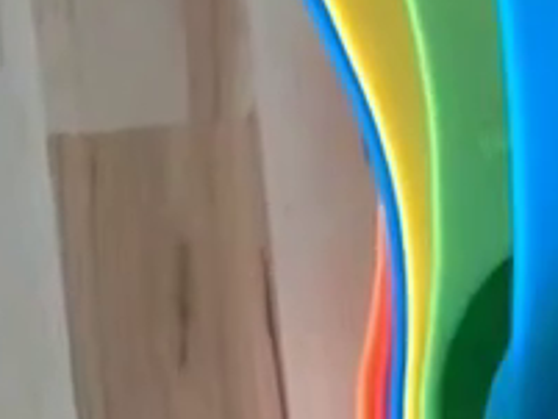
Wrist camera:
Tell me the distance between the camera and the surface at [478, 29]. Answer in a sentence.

I'd say 134 mm.

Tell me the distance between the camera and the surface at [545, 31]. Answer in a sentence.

I'd say 85 mm.

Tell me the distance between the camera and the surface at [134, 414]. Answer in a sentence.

I'd say 195 mm.

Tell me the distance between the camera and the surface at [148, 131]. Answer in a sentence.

I'd say 200 mm.

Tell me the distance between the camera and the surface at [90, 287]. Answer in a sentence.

I'd say 198 mm.

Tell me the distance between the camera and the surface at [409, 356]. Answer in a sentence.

I'd say 130 mm.

